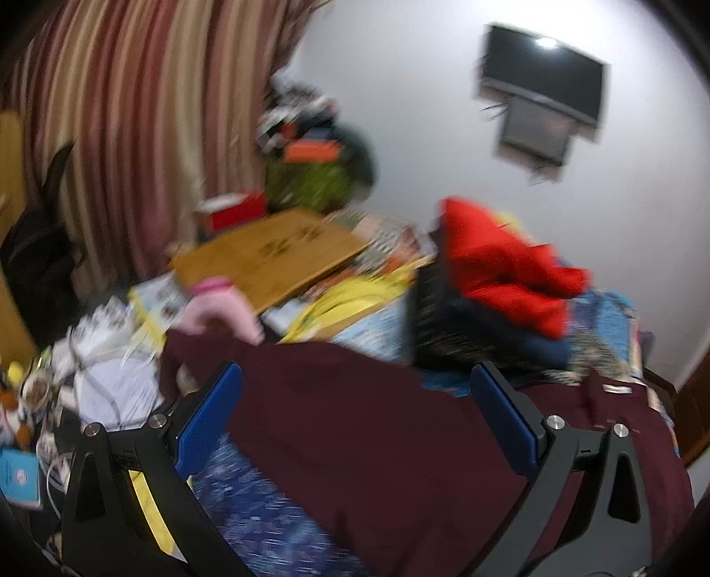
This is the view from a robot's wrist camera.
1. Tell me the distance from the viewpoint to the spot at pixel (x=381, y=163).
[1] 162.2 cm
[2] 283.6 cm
[1]
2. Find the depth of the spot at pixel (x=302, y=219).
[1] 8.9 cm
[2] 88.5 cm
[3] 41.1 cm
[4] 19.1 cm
[2]
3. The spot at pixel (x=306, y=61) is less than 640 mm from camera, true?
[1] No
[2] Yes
[1]
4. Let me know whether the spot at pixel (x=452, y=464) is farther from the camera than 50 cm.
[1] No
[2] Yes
[1]
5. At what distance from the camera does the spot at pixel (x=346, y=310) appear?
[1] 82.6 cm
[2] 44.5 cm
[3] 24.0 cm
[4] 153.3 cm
[2]
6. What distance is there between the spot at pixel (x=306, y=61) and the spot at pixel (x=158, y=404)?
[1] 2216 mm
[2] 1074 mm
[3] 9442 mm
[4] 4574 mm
[1]
